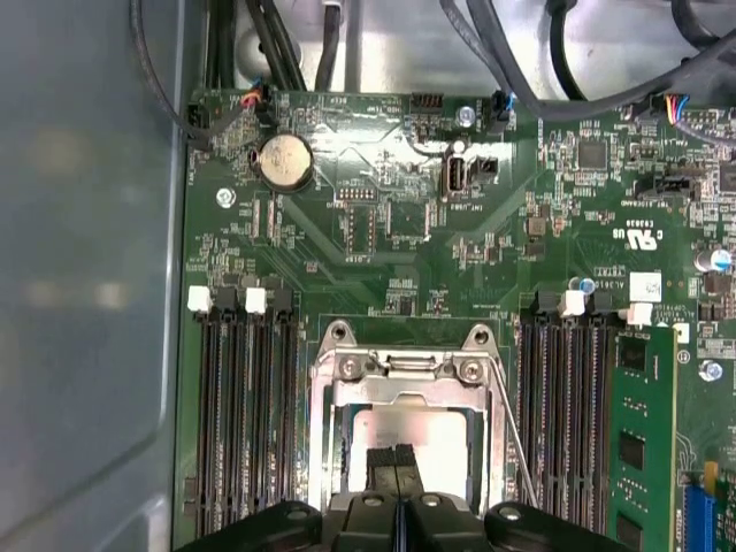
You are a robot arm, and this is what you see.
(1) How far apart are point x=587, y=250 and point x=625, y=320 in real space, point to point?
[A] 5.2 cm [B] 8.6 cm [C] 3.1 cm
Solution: C
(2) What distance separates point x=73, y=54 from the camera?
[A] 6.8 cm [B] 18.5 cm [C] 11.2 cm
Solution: C
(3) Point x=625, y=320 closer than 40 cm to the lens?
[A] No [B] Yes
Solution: B
